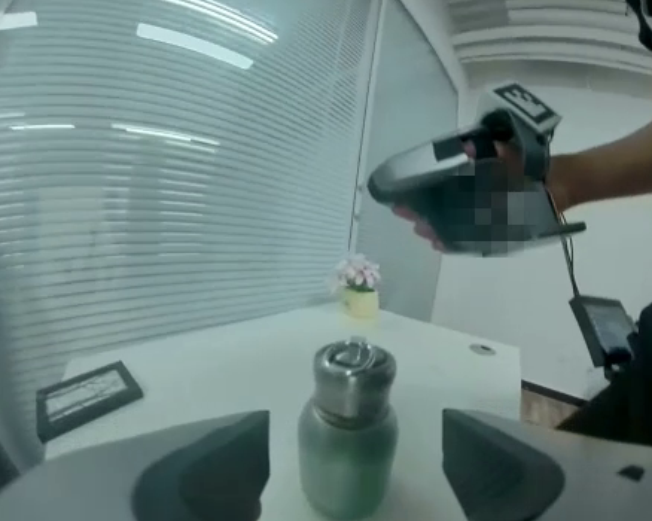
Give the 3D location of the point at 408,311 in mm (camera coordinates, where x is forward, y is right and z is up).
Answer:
(1291, 508, -309)

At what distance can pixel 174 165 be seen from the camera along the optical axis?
1.397ft

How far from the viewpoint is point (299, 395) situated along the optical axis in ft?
0.897

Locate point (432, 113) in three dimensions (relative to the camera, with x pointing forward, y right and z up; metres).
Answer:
(1.182, 0.599, 0.910)

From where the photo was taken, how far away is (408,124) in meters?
1.011

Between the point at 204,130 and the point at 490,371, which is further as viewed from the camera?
the point at 204,130

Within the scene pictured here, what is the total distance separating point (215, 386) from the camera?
0.912ft

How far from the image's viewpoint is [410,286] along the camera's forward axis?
1240 millimetres

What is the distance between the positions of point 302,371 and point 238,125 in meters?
0.554

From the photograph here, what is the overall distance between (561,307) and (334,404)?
2064mm

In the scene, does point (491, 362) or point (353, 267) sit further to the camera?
point (353, 267)

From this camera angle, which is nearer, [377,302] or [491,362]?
[491,362]

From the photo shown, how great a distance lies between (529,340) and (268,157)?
204.7cm

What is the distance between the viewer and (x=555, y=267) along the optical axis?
3.877ft

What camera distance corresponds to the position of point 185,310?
0.464 meters

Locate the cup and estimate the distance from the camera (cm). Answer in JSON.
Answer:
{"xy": [349, 438], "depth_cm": 9.9}

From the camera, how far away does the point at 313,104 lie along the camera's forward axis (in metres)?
0.638

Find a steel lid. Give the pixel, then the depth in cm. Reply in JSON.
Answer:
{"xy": [352, 371], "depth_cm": 10.5}

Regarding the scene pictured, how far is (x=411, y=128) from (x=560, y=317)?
1.727 metres
